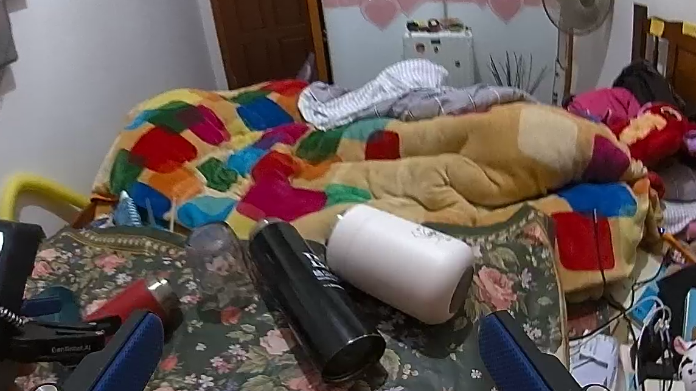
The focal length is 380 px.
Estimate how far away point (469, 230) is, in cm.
55.2
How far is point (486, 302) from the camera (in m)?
0.378
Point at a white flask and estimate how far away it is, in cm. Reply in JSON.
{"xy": [418, 269], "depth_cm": 31.6}
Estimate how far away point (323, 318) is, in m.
0.308
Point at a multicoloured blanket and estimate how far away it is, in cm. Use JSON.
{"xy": [199, 157], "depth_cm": 89.7}
